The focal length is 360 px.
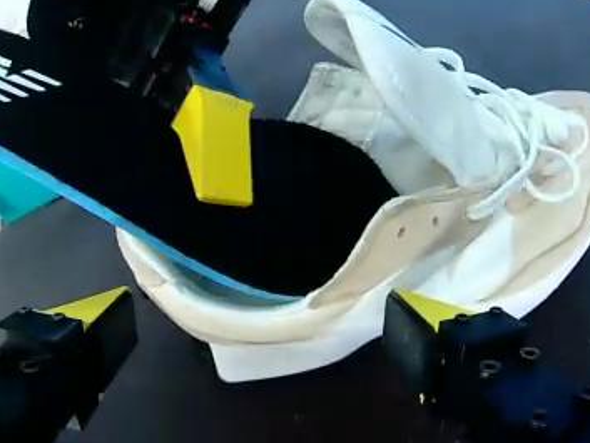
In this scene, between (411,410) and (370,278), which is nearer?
(370,278)

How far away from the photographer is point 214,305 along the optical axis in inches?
5.35

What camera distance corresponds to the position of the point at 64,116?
0.305 feet

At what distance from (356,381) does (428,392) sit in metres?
0.106

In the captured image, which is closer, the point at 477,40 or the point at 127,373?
the point at 127,373

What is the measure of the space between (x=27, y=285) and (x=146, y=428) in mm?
265

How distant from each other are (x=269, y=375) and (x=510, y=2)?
481 millimetres

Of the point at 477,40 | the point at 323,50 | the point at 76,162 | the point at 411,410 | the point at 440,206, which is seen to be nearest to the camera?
the point at 76,162

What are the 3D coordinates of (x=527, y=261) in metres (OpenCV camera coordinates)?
(0.106, 0.023, 0.136)

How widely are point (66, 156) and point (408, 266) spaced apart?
121 millimetres

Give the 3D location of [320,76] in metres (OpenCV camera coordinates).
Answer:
(0.012, -0.065, 0.149)

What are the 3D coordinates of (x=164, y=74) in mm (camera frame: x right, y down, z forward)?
(-64, -71, 155)

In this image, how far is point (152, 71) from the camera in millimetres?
155

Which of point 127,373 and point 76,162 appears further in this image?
point 127,373

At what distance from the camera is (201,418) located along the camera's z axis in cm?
19.1

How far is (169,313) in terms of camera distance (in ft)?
0.473

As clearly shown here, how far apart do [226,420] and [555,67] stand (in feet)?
1.274

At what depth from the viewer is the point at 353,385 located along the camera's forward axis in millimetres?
179

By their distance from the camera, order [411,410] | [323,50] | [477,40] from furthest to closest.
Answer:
[323,50]
[477,40]
[411,410]

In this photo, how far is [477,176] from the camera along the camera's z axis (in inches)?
4.39

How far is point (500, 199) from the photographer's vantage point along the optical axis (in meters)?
0.117

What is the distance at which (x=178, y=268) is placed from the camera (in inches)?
5.54

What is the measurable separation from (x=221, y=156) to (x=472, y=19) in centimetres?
38.7
